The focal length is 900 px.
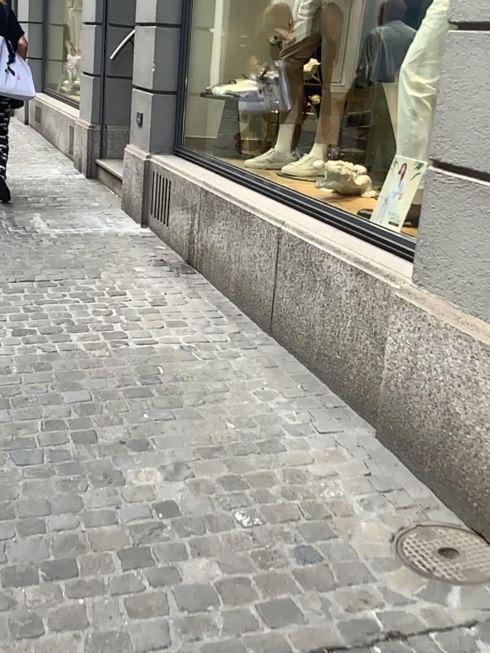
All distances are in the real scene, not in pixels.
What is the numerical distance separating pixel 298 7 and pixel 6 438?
3.09 meters

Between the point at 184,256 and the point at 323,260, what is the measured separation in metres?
1.62

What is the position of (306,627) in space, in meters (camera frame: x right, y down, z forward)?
(0.14, 0.68, 2.07)

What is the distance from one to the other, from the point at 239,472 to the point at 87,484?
46 centimetres

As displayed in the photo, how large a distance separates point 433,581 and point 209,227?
2.62m

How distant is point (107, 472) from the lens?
270 cm

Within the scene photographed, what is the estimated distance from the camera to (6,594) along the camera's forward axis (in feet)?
6.90

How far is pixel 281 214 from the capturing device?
3916mm

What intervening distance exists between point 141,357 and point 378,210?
3.71 ft

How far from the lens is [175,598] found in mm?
2142

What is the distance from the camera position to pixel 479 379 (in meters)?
2.50

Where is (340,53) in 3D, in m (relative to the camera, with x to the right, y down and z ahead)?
(0.53, -1.51, 4.92)

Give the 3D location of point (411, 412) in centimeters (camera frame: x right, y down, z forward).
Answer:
(53, 27, 286)

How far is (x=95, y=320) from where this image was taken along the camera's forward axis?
3.97 metres

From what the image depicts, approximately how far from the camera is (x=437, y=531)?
8.19ft

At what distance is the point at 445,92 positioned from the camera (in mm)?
2656

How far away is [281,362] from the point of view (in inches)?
145
